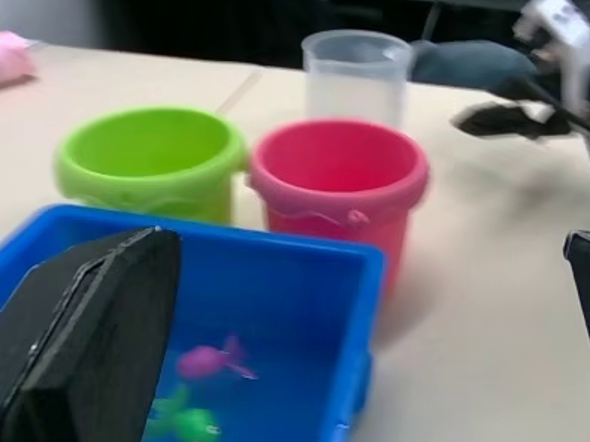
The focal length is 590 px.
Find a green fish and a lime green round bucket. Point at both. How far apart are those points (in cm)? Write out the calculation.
Green fish: pixel (194, 426), depth: about 28.7 cm
Lime green round bucket: pixel (168, 179), depth: about 34.8 cm
Offset across the image: about 12.9 cm
Depth offset = 34.8 - 28.7 = 6.1 cm
Distance = sqrt(offset across the image^2 + depth offset^2) = sqrt(12.9^2 + 6.1^2) = 14.3 cm
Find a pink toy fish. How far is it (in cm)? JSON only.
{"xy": [203, 362], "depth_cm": 32.9}
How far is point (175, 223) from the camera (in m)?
0.341
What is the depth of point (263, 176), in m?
0.351
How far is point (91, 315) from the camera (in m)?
0.065
